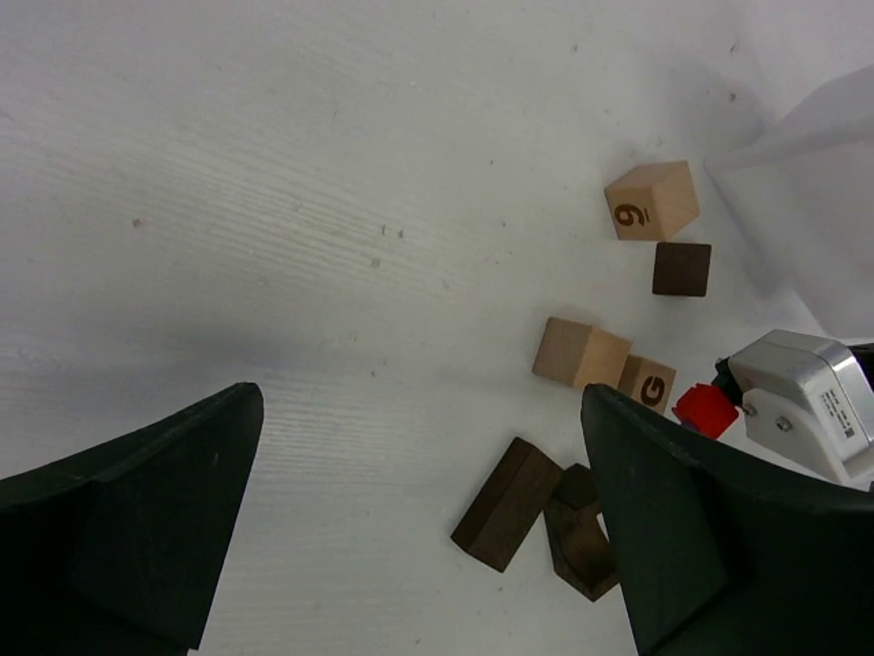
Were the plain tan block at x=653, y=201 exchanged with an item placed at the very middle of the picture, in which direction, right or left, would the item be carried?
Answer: right
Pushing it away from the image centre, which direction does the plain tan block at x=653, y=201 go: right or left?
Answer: right
